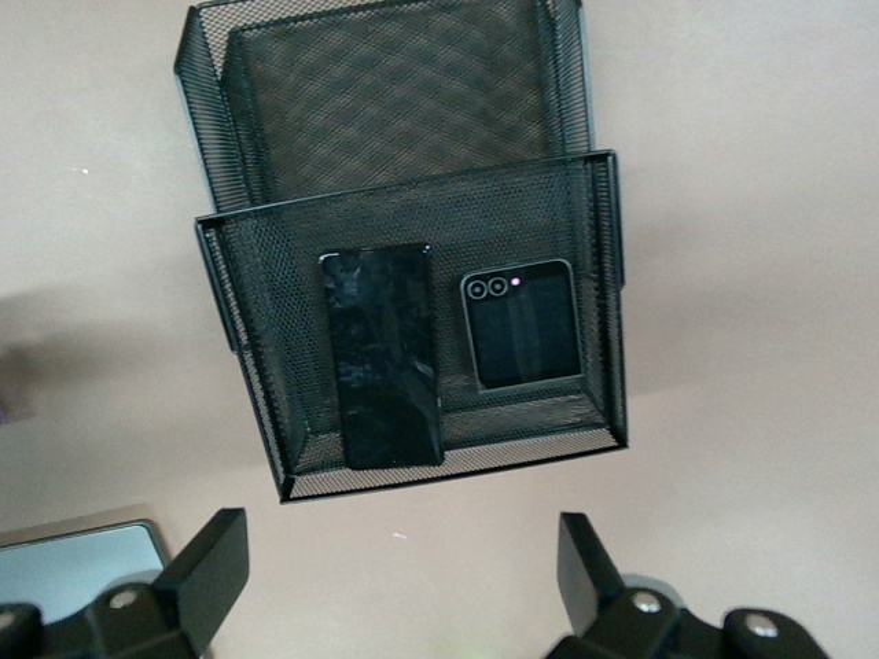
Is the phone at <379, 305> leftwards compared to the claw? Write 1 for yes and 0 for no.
1
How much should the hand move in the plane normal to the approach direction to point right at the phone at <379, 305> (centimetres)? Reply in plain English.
To line the gripper up with the phone at <379, 305> in its own frame, it should move 2.8 cm to the left and 5.5 cm up.
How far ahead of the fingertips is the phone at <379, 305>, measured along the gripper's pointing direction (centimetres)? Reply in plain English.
The phone at <379, 305> lies ahead of the gripper tips, along the gripper axis, by 18.8 cm.
